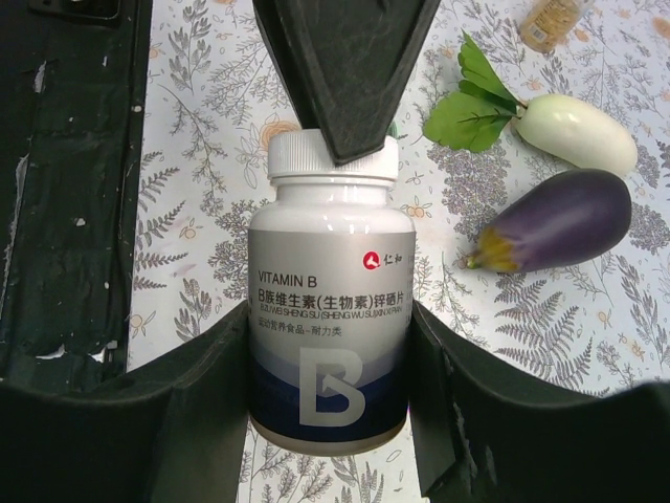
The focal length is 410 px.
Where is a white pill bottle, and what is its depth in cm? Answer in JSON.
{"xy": [331, 252], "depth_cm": 10.4}
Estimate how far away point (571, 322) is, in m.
0.363
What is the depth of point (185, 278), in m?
0.296
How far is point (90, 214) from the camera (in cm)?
29.8
